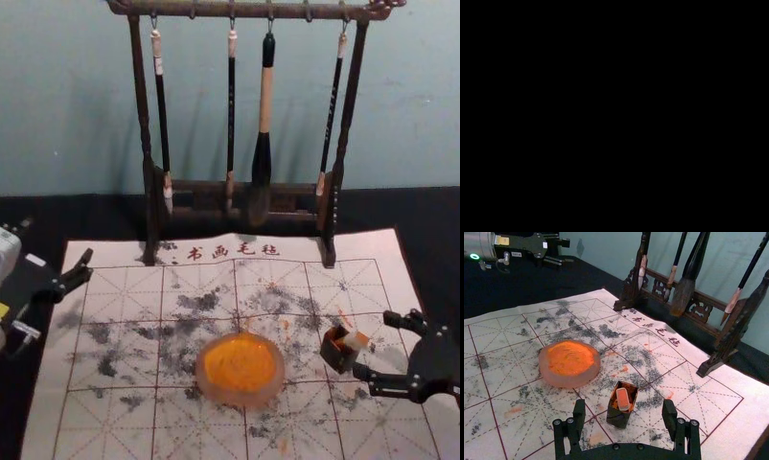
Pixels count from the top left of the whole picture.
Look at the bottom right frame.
1. Which is the more faraway one, the dark open box at 619,419 or the small orange-ended block at 622,399? Tell me briefly.
The dark open box, by depth.
2. Has the spot at pixel 603,270 got more than 0.9 metres of space between it and the camera? (yes/no)
No.
3. In this picture, how far from the camera is the spot at pixel 591,307? Tell me briefly.
The camera is 0.467 metres from the spot at pixel 591,307.
4. Is the camera closer to the spot at pixel 482,368 than to the spot at pixel 660,349? (yes/no)
Yes.
5. Check whether the distance from the camera to the spot at pixel 565,385 exceeds 0.4 metres. (yes/no)
No.
6. Please verify whether the lens is less than 0.14 metres from the spot at pixel 708,314. (yes/no)
No.
